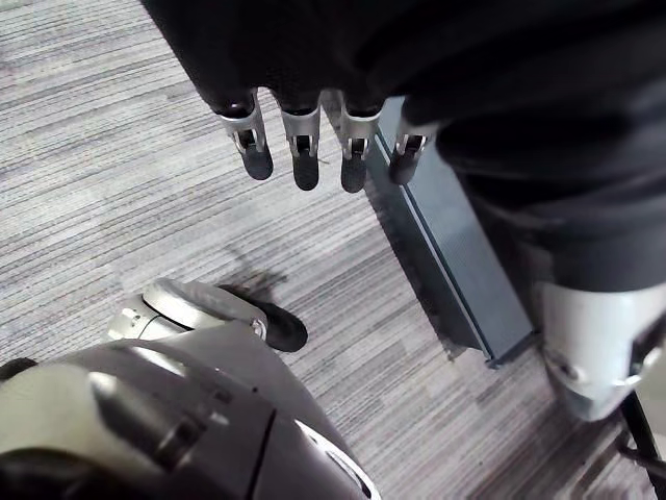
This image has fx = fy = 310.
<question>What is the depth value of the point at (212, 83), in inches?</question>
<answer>Approximately 3.3 inches</answer>
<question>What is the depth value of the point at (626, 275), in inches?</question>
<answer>Approximately 2.7 inches</answer>
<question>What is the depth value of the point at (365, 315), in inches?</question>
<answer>Approximately 23.8 inches</answer>
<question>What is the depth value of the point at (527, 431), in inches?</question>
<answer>Approximately 26.9 inches</answer>
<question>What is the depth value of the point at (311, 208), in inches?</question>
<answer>Approximately 23.4 inches</answer>
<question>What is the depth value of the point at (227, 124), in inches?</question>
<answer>Approximately 4.7 inches</answer>
